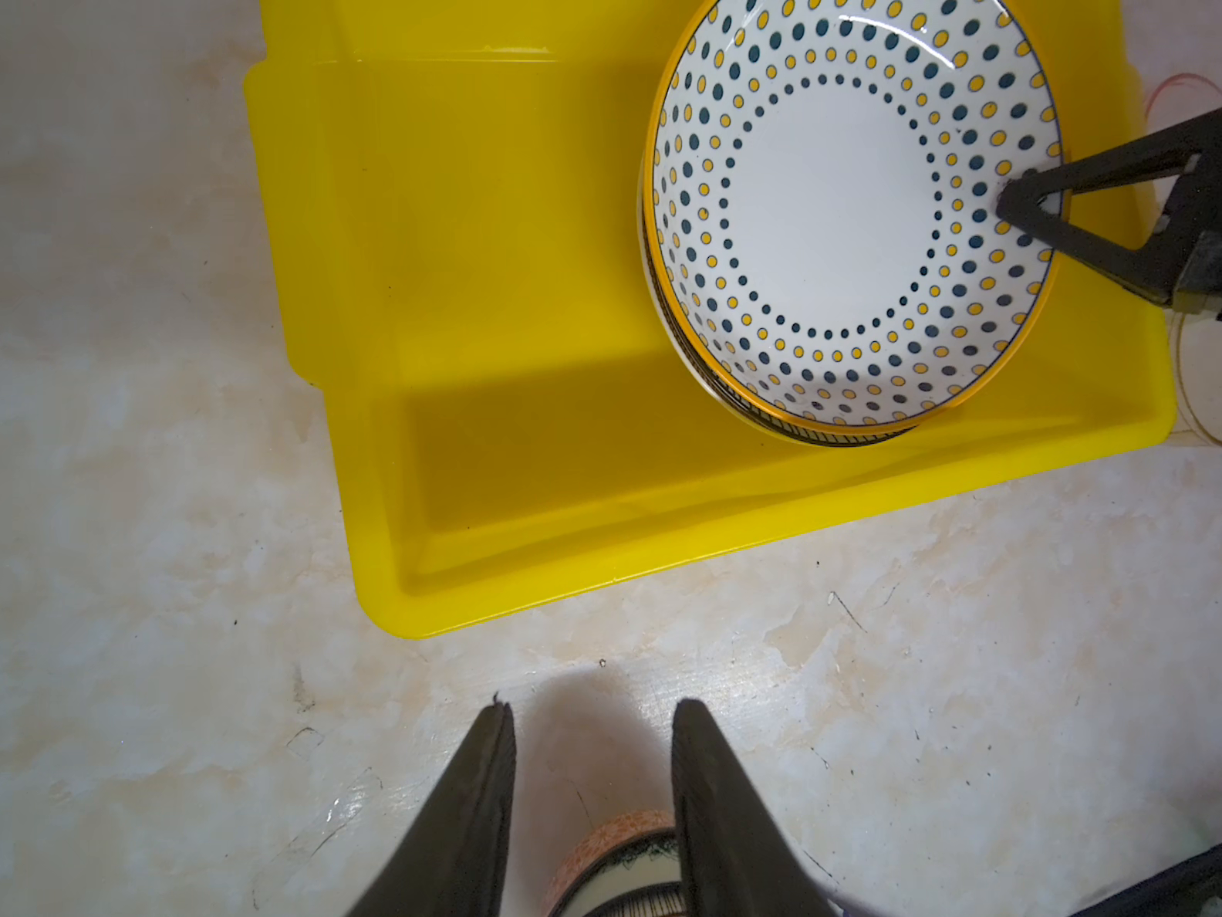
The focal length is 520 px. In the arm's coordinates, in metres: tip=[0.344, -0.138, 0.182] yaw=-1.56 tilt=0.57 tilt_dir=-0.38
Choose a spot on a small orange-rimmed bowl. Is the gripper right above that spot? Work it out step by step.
Small orange-rimmed bowl: at (630, 875)
Going straight down, the gripper lands at: (502, 574)
Offset right in the image ≈ 0.045 m
Offset up in the image ≈ -0.101 m
Image right, in the arm's axes = (cos(yaw), sin(yaw)) = (cos(-1.56), sin(-1.56)) = (0.011, -1.000)
Image up, in the arm's axes = (-sin(yaw), cos(yaw)) = (1.000, 0.011)
Move = offset right × image right + offset up × image up = 0.045 × (0.011, -1.000) + (-0.101) × (1.000, 0.011) = (-0.101, -0.046) m
Target = tip + move = (0.344, -0.138) + (-0.101, -0.046) = (0.243, -0.184) m
Length of the move = √((-0.101)² + (-0.046)²) = 0.111 m
Lined up (within 0.02 m)? 0.111 ≥ 0.02, so no
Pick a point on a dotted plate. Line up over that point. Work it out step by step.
Dotted plate: at (842, 209)
Going straight down, the gripper lands at: (502, 574)
Offset right in the image ≈ 0.167 m
Offset up in the image ≈ 0.170 m
Image right, in the arm's axes = (cos(yaw), sin(yaw)) = (cos(-1.56), sin(-1.56)) = (0.011, -1.000)
Image up, in the arm's axes = (-sin(yaw), cos(yaw)) = (1.000, 0.011)
Move = offset right × image right + offset up × image up = 0.167 × (0.011, -1.000) + 0.170 × (1.000, 0.011) = (0.172, -0.165) m
Target = tip + move = (0.344, -0.138) + (0.172, -0.165) = (0.516, -0.303) m
Length of the move = √(0.172² + (-0.165)²) = 0.238 m
Lined up before moving (within 0.02 m)? 0.238 ≥ 0.02, so no
